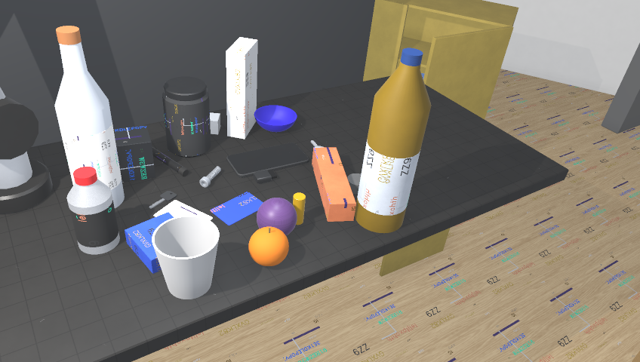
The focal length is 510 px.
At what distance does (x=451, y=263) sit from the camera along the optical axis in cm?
220.3

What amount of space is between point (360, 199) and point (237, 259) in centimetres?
23.2

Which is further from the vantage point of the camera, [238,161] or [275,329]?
[275,329]

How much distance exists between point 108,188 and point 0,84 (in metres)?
0.540

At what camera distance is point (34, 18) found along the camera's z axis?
3.454ft

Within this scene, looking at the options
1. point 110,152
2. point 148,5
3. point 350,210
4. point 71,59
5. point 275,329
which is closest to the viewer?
point 71,59

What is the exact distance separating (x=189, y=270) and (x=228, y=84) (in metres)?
0.467

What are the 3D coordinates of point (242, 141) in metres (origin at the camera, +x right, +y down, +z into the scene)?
(-0.165, -0.084, 1.082)

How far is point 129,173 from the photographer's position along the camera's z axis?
3.027 feet

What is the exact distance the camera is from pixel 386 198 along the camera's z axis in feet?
2.743

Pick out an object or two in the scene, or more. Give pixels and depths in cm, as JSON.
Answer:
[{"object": "bowl", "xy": [275, 118], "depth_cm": 116.3}, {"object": "bolt", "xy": [207, 179], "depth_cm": 93.2}, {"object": "key", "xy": [164, 197], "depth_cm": 90.0}, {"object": "cup", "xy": [186, 243], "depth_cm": 74.7}]

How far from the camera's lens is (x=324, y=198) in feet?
2.982

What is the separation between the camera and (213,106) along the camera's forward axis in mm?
1405

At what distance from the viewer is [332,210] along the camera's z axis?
87.6 centimetres

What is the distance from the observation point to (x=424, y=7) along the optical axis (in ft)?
5.818

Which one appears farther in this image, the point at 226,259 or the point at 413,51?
the point at 226,259

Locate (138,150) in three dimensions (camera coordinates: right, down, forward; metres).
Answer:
(-0.323, -0.054, 0.903)

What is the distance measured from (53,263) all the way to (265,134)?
506 millimetres
